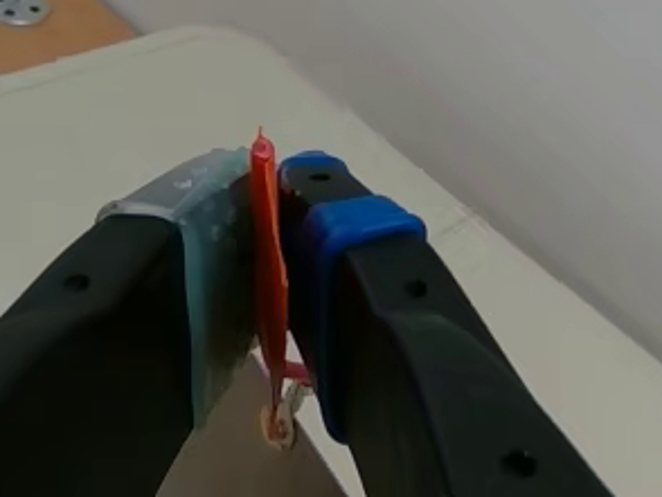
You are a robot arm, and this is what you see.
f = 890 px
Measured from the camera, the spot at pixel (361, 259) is 3.8 in away.
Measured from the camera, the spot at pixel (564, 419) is 21.0 in away.
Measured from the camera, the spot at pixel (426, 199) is 25.1 in away.
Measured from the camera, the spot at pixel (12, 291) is 19.3 in away.
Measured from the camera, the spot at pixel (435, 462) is 2.7 in away.
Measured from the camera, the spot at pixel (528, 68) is 28.0 in away.
